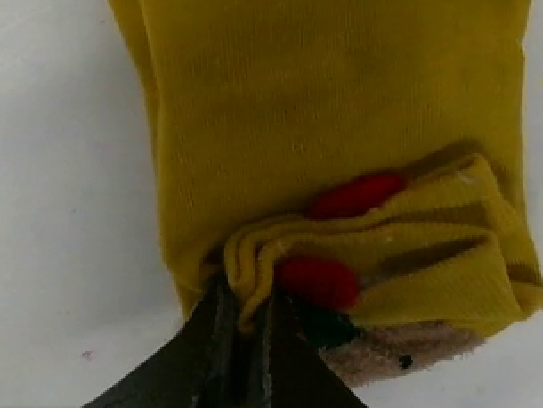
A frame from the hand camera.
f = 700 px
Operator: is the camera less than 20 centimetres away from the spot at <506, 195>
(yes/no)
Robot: yes
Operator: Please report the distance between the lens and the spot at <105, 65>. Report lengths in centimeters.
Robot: 12.7
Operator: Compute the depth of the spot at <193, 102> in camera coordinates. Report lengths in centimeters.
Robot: 12.5
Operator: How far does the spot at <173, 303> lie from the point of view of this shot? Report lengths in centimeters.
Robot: 15.6
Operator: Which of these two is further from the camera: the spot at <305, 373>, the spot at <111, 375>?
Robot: spot at <111, 375>
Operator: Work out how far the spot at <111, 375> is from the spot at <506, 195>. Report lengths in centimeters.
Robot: 9.8
